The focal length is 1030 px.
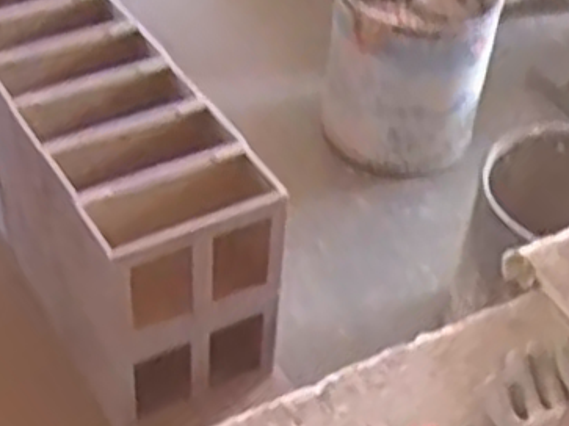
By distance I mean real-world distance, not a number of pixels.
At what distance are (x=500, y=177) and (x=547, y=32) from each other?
106.5cm

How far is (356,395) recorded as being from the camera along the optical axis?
0.88 metres

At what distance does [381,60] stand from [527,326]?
1323mm

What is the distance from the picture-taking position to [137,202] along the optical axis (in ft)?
4.75

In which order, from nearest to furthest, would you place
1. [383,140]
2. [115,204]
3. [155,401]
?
[115,204] < [155,401] < [383,140]

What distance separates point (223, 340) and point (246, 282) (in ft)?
0.38

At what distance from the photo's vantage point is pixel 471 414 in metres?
0.90

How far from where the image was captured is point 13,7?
5.986ft

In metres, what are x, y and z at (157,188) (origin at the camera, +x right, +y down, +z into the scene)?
(-0.179, -0.034, 1.448)

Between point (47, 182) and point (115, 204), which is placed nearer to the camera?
point (115, 204)

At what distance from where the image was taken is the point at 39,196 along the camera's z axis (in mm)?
1719

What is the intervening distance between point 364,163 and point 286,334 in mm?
521

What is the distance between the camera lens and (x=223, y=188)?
1.47 metres

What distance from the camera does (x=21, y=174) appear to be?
5.660ft

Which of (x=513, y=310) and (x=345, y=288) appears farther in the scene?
(x=345, y=288)

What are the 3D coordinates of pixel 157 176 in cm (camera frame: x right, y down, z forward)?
(-18.0, -5.2, 145.9)

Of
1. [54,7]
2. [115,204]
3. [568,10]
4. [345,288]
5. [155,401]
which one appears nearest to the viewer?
[115,204]

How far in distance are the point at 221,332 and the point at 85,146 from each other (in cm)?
34.9

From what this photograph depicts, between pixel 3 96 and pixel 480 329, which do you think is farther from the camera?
pixel 3 96

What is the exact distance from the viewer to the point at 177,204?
57.45 inches

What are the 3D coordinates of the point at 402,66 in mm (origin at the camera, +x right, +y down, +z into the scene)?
(252, -313, 2221)

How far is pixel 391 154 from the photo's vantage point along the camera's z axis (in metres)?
2.31

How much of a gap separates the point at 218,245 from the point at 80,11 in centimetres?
60.1
